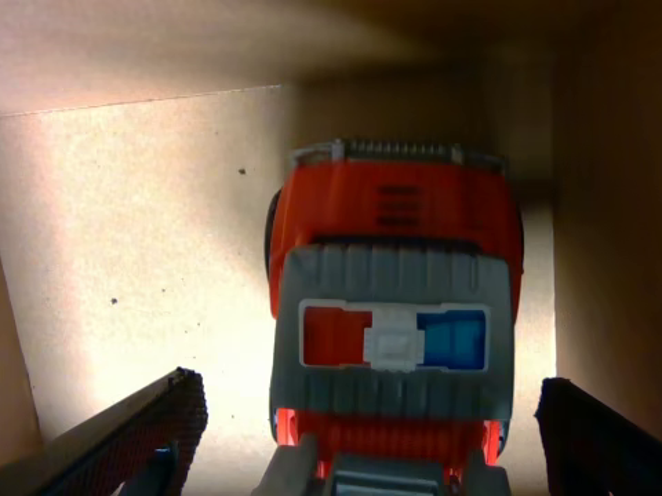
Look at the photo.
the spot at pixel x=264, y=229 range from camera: 0.15 meters
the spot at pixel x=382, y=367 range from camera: 0.08 meters
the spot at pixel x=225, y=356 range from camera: 0.16 meters
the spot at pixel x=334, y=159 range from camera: 0.09 meters
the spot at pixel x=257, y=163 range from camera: 0.14 meters
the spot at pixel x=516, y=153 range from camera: 0.13 meters
